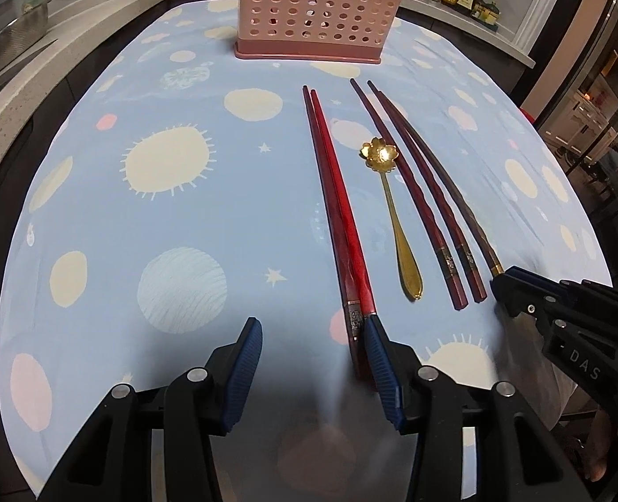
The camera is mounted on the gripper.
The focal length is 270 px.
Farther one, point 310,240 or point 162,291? Point 310,240 is further away.
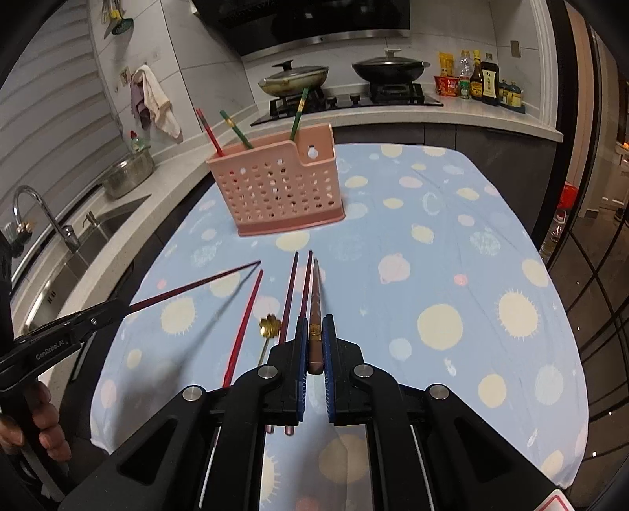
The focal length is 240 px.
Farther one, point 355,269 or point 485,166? Point 485,166 is further away.
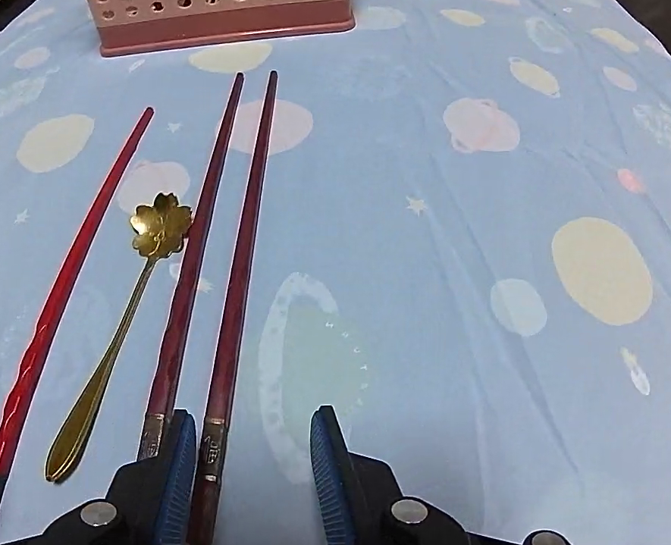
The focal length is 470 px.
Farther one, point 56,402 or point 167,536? Point 56,402 is further away.
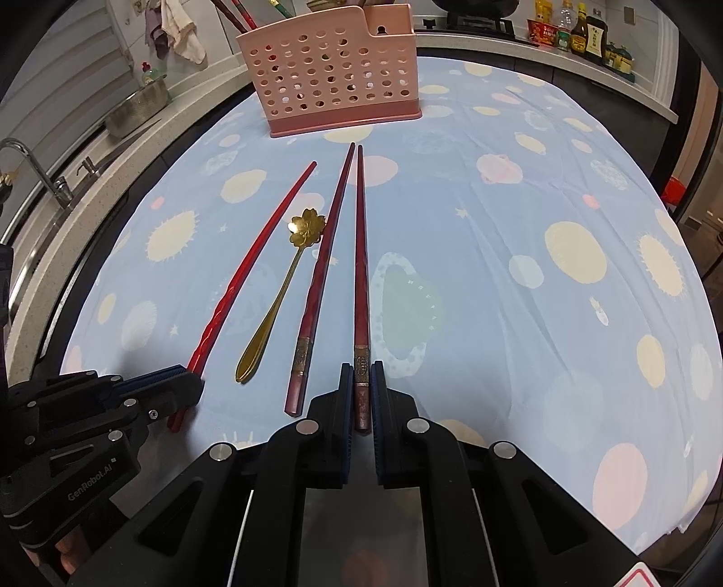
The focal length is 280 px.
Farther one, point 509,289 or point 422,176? Point 422,176 is further away.
